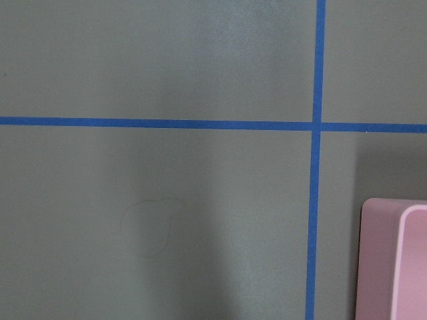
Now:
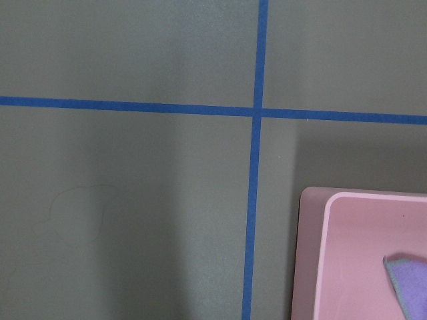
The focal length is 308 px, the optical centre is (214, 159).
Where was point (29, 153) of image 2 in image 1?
[102, 169]
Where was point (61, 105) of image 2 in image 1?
[131, 124]
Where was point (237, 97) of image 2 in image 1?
[296, 112]
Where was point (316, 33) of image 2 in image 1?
[374, 47]
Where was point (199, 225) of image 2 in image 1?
[261, 236]
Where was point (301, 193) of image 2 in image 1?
[363, 204]
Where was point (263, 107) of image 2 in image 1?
[322, 121]
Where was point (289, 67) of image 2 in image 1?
[348, 81]
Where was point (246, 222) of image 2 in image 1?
[307, 233]
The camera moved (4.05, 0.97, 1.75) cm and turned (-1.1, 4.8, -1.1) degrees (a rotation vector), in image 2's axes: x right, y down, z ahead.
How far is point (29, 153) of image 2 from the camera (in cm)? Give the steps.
Same point in image 1: (102, 169)
Lens distortion: small
With the camera's turn undone = (102, 169) rotated by (1.1, -4.8, 1.1) degrees = (72, 161)
Parallax in x = 72 − 29 = 43 px
Pixels from centre = 72 − 214 = -142 px
Depth = (focal length × move right − pixels from centre × move ahead) ÷ parallax = (308 × 4.05 − (-142) × 1.75) ÷ 43 = (1247.4 − (-248.5)) ÷ 43 = 1495.9 ÷ 43 = 34.8 cm
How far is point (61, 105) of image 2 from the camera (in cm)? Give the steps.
Same point in image 1: (131, 124)
Lens distortion: small
With the camera's turn undone = (131, 124) rotated by (1.1, -4.8, 1.1) degrees = (103, 115)
Parallax in x = 103 − 61 = 42 px
Pixels from centre = 103 − 214 = -111 px
Depth = (focal length × move right − pixels from centre × move ahead) ÷ parallax = (308 × 4.05 − (-111) × 1.75) ÷ 42 = (1247.4 − (-194.25)) ÷ 42 = 1441.65 ÷ 42 = 34.3 cm
